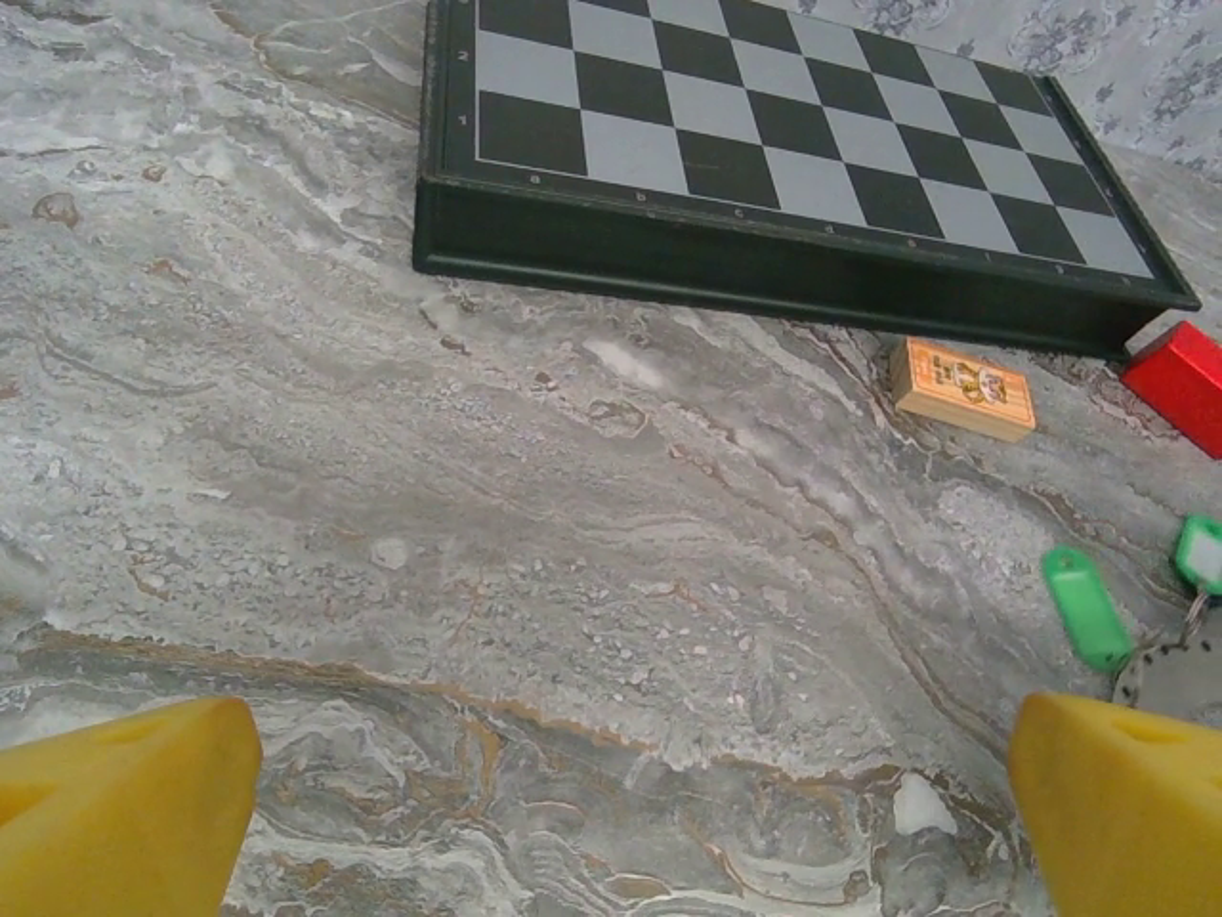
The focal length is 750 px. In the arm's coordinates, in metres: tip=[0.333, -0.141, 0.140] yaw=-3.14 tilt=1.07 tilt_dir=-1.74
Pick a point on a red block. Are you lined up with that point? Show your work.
Red block: at (1173, 373)
Going straight down, the gripper lands at: (484, 856)
Gap right in the picture ≈ 0.300 m
Gap up in the picture ≈ 0.214 m
Picture right, in the arm's axes = (cos(yaw), sin(yaw)) = (cos(-3.14), sin(-3.14)) = (-1.000, -0.002)
Picture up, in the arm's axes = (-sin(yaw), cos(yaw)) = (0.002, -1.000)
Move = gap right · picture right + gap up · picture up = 0.300 · (-1.000, -0.002) + 0.214 · (0.002, -1.000) = (-0.300, -0.215) m
Target = tip + move = (0.333, -0.141) + (-0.300, -0.215) = (0.033, -0.356) m
Length of the move = √((-0.300)² + (-0.215)²) = 0.369 m
Lined up (within 0.02 m)? 0.369 ≥ 0.02, so no
